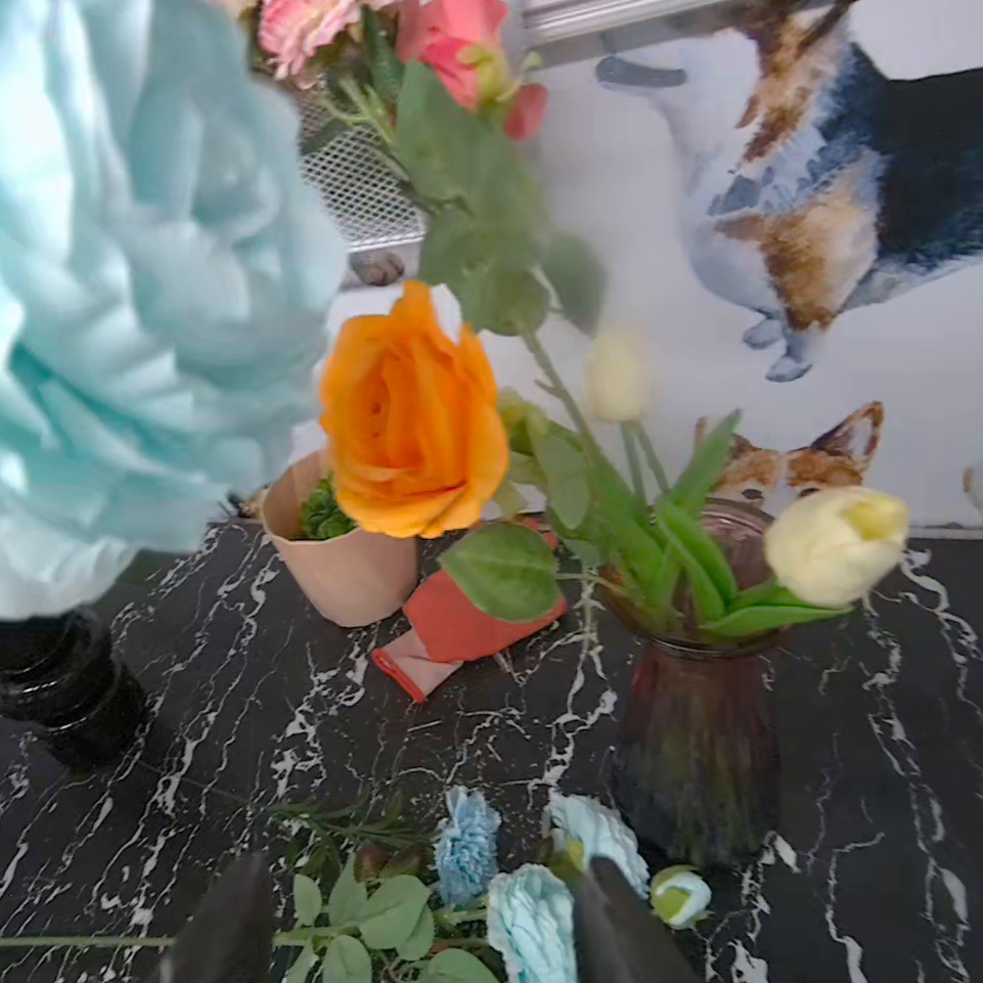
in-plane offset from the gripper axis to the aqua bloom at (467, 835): right: 26 millimeters, then down: 290 millimeters
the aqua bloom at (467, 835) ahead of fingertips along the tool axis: 244 millimeters
